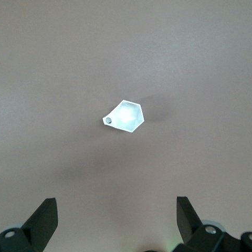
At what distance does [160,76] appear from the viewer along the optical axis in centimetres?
60.2

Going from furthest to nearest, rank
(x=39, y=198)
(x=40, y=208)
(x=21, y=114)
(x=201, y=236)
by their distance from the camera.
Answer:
1. (x=39, y=198)
2. (x=21, y=114)
3. (x=40, y=208)
4. (x=201, y=236)

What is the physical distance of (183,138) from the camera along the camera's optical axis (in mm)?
632

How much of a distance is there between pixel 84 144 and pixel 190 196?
389 mm

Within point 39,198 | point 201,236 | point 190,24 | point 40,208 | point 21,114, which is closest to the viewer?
point 201,236

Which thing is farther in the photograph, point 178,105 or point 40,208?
point 178,105

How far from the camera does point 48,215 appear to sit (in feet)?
0.46

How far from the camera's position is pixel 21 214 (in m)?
0.73

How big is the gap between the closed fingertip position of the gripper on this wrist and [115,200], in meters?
0.56

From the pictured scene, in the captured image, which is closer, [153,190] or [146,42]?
[146,42]

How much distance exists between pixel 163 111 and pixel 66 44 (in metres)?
0.35

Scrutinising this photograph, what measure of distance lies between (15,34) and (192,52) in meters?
0.52

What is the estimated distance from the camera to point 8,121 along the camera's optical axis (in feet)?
2.17

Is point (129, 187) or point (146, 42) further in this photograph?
point (129, 187)

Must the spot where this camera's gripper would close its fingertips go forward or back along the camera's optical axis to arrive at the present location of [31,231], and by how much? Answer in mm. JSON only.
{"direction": "back", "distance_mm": 46}

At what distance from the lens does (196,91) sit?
60.3 centimetres

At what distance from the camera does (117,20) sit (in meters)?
0.58

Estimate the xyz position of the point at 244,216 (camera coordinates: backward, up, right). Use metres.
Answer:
(-0.669, -0.304, 0.401)

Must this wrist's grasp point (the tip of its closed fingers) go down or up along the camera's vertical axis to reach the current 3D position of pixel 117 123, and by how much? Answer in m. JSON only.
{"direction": "up", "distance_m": 0.067}

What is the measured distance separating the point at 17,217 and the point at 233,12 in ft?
3.14

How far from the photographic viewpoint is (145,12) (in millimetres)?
569

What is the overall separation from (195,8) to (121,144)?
0.45 meters

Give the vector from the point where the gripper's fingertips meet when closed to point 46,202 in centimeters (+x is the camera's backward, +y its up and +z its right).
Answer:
(1.8, 0.6, -5.0)

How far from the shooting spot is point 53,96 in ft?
2.08

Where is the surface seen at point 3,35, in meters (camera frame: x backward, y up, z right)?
(-0.611, 0.271, -0.366)

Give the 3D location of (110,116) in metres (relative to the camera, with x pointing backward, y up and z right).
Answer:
(-0.593, 0.027, -0.046)

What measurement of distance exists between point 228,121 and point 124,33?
40.8 centimetres
